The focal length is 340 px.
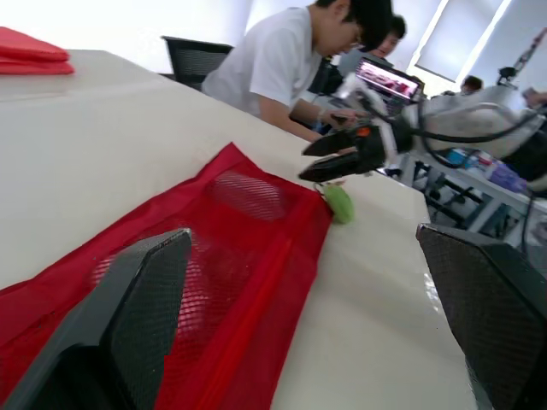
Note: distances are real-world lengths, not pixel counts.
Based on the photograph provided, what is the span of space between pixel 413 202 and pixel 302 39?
580 mm

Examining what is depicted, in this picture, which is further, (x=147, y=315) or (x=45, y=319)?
(x=45, y=319)

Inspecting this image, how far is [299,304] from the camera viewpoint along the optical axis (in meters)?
0.282

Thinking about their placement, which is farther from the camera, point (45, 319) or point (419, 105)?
point (419, 105)

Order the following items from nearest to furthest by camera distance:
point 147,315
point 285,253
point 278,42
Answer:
1. point 147,315
2. point 285,253
3. point 278,42

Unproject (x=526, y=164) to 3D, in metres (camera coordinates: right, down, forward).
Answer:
(0.276, -0.044, 0.364)

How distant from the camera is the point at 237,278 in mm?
273

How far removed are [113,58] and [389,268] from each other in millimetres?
752

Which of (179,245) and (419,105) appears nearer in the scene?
(179,245)

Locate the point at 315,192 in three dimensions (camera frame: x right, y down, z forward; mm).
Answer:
(53, -16, 432)

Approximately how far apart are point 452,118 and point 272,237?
0.790ft

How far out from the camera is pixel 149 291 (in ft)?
0.233

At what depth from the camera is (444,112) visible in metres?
0.378

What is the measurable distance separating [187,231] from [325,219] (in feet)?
1.070

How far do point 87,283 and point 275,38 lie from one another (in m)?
0.844

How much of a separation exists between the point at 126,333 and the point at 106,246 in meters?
0.219

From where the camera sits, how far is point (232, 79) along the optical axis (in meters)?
0.977

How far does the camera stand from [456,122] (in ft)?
1.217

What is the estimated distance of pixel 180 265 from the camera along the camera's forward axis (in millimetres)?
93

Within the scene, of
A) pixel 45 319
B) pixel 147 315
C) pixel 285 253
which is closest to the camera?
pixel 147 315

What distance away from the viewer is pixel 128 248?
8.1 centimetres

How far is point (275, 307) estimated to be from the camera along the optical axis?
263 mm

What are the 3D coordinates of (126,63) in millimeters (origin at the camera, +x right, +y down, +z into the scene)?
(-342, -328, 775)
